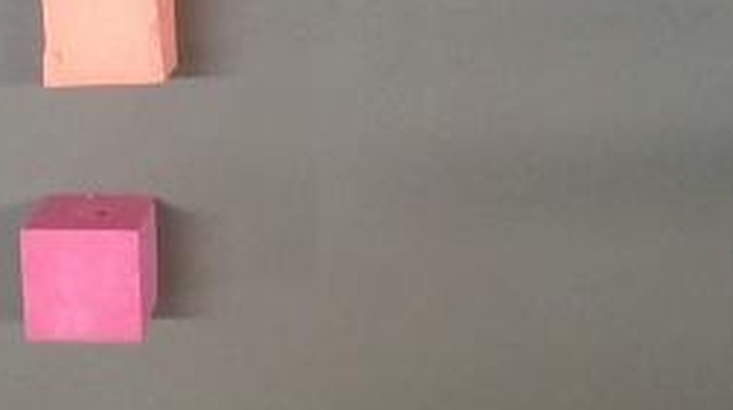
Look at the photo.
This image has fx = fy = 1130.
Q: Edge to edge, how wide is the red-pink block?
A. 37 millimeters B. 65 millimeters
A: B
